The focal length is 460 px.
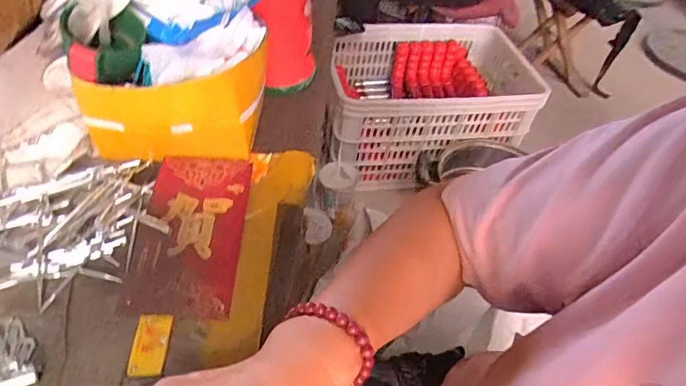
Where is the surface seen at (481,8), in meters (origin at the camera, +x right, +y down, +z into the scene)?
(0.439, -0.590, 1.543)

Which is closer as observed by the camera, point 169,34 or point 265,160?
point 169,34

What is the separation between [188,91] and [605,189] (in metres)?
0.309

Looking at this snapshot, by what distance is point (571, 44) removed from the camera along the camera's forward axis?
165.5 centimetres

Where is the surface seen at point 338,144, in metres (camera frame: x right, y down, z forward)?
(-0.012, -0.120, 1.157)

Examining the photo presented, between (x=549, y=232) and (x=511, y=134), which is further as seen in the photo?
(x=511, y=134)

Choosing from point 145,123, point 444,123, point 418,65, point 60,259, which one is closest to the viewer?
point 60,259

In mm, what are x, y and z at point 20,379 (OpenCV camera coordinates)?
(-217, 125, 292)

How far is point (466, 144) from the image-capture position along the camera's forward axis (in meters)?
1.228

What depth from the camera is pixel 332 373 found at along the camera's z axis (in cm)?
25.2

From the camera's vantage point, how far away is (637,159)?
25.1 centimetres

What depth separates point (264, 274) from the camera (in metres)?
0.368

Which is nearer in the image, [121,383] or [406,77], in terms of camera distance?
[121,383]

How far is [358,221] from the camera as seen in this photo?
3.332 feet

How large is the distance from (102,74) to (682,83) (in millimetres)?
2152

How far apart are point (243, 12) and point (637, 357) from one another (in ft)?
1.276

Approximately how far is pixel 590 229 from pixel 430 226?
111mm

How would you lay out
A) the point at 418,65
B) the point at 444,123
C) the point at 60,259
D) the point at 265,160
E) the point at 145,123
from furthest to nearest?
the point at 418,65 > the point at 444,123 > the point at 265,160 > the point at 145,123 > the point at 60,259

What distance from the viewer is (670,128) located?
0.241 metres

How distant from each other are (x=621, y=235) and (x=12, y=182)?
49.3cm

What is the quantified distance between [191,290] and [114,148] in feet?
0.594

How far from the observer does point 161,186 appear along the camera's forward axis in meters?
0.418

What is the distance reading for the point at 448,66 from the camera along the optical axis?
4.587 feet
